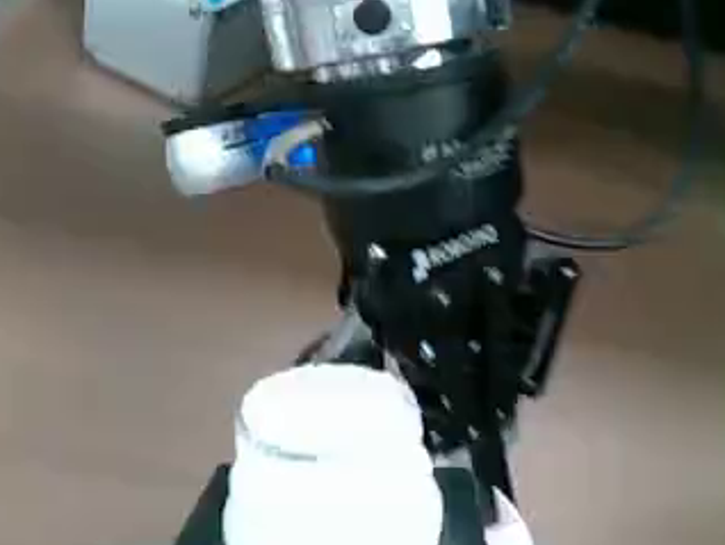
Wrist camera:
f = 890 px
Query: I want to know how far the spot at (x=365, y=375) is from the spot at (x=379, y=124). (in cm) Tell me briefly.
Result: Just about 18 centimetres.
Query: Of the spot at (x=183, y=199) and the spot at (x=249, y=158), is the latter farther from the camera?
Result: No.
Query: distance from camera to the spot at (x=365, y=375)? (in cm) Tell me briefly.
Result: Estimated at 14 centimetres.
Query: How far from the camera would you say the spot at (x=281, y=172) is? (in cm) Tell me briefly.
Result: Maybe 34 centimetres.
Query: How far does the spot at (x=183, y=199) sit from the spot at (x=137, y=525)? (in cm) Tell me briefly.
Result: Looks like 35 centimetres.
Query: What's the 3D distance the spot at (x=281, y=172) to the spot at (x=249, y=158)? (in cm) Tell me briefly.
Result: It comes to 3 centimetres.
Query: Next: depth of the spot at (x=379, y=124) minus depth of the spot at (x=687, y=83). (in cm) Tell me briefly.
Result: Depth difference is -102 centimetres.
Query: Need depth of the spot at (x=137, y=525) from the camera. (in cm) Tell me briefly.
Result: Approximately 57 centimetres.
